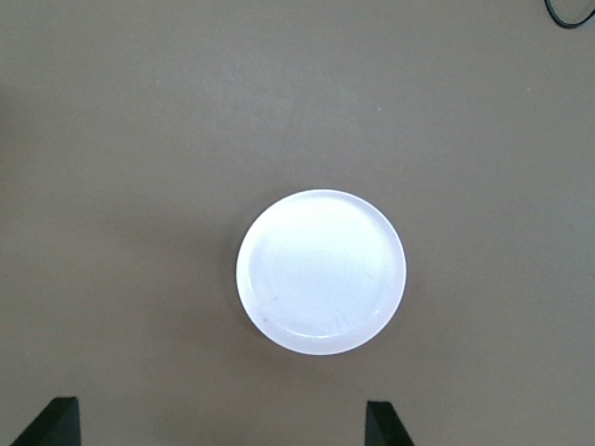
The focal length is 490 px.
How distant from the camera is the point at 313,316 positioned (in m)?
0.554

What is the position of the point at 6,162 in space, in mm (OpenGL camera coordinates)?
(-325, 68, -522)

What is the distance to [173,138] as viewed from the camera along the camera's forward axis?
1.735 feet

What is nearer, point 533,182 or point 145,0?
point 145,0

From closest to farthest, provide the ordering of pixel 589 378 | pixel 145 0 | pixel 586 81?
pixel 145 0 → pixel 586 81 → pixel 589 378

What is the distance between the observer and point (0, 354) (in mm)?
547

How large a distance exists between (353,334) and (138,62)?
381mm

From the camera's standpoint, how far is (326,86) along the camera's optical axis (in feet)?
1.743

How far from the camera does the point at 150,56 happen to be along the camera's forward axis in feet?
1.699

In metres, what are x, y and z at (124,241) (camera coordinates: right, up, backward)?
(-0.196, -0.021, -0.539)

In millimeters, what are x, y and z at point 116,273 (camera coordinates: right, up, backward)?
(-206, -58, -543)

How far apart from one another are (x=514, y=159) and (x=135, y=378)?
49.5 cm

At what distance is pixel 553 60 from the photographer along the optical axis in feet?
1.772

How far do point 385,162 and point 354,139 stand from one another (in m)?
0.043

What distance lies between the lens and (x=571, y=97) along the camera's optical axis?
1.790 feet

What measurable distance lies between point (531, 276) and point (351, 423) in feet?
0.873

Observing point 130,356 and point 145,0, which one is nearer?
point 145,0

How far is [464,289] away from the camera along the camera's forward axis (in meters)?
0.565

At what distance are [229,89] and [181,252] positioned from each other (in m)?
0.187

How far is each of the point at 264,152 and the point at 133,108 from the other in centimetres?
15.1

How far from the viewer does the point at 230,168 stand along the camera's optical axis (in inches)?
21.10

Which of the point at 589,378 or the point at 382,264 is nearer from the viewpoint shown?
the point at 382,264

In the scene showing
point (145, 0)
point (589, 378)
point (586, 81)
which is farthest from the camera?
point (589, 378)
